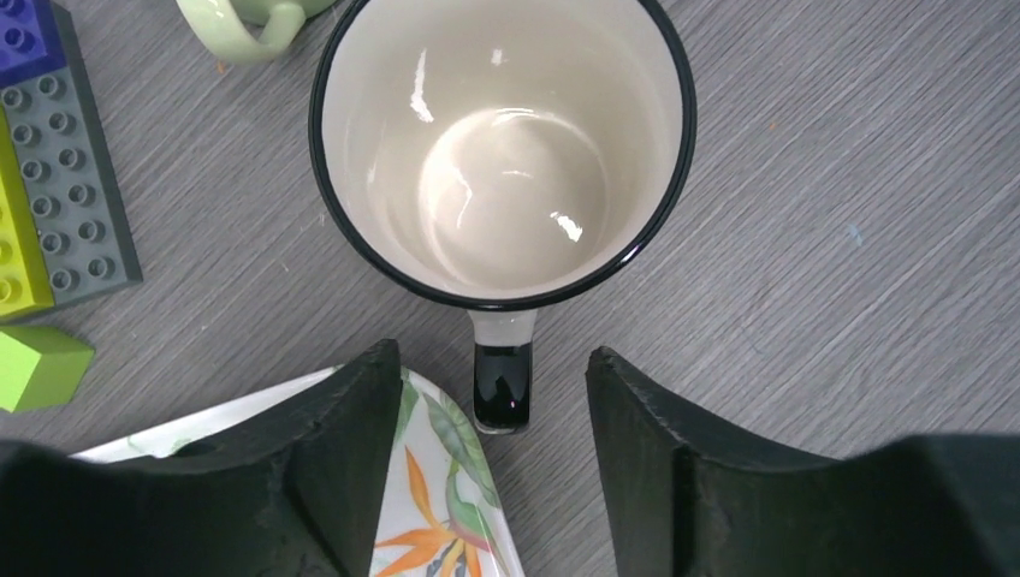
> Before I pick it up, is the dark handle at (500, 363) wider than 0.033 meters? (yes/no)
no
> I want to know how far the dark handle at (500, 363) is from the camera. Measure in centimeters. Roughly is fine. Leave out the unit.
13
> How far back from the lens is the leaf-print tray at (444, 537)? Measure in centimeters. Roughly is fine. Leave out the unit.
20
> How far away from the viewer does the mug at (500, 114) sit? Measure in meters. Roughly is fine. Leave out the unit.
0.16
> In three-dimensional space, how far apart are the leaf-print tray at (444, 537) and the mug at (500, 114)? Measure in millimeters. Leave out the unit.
158
